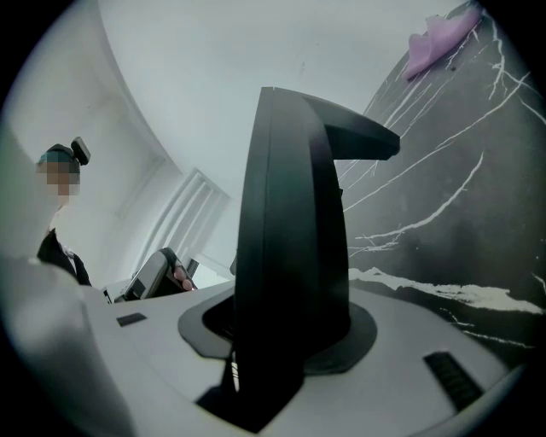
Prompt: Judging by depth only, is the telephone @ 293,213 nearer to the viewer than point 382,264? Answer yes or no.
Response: Yes.

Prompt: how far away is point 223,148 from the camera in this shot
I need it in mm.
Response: The depth is 901 mm.

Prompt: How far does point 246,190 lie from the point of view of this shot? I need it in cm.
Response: The camera is 6 cm from point 246,190.

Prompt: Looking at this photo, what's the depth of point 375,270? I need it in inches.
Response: Close to 5 in.

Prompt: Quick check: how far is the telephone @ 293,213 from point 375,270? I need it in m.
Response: Around 0.15 m, point to point.

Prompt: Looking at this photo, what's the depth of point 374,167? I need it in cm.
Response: Roughly 21 cm from the viewpoint.

